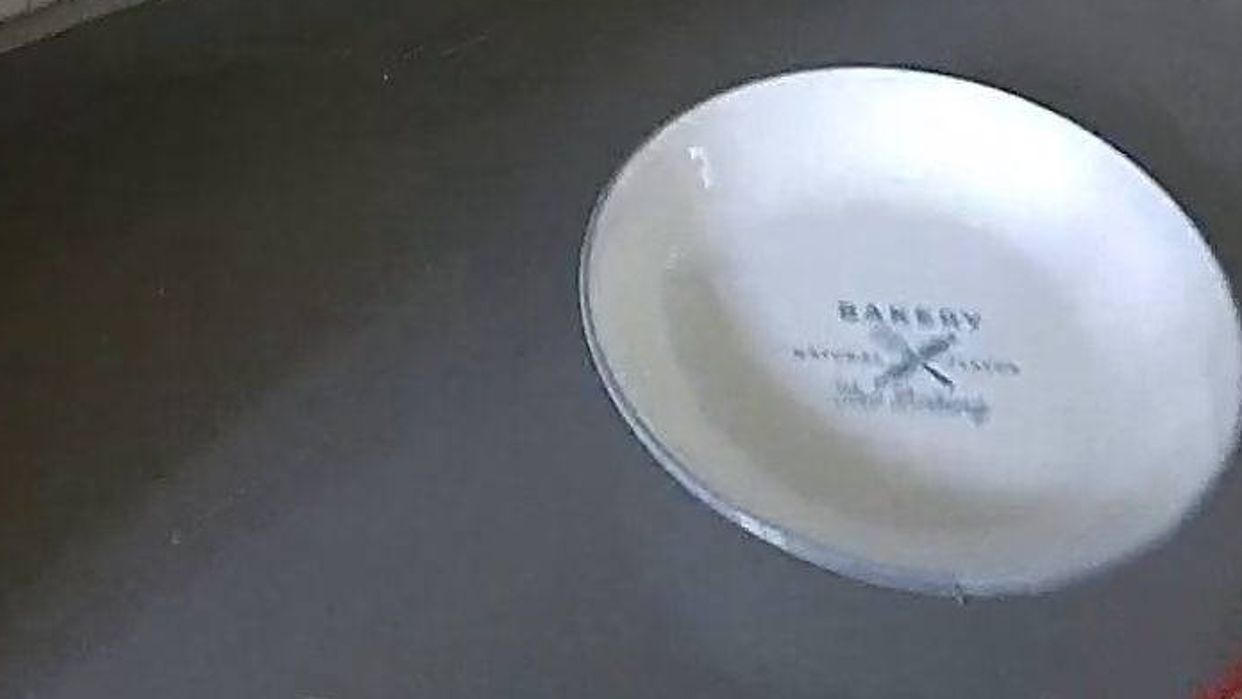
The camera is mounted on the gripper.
Query: Which direction, left or right, would you tug the white plate seen at 908,324 to get it farther from the middle of the image? Answer in JSON.
Result: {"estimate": "right"}
Query: Suppose the left side of the image were blacked out. Would the part of the white plate seen at 908,324 be hidden? Answer in JSON.
Result: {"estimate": "no"}
